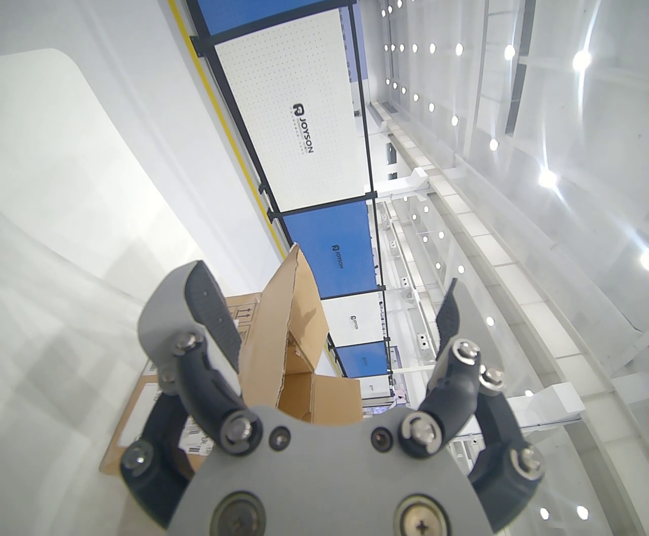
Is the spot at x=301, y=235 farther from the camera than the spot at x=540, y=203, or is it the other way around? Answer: The spot at x=540, y=203 lies farther out.
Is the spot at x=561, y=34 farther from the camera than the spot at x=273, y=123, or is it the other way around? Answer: The spot at x=561, y=34 lies farther out.
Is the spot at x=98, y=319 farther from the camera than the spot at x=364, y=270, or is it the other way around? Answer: The spot at x=364, y=270 lies farther out.
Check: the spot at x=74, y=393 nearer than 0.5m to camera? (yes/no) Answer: yes
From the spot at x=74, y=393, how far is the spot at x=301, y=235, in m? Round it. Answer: roughly 2.7m
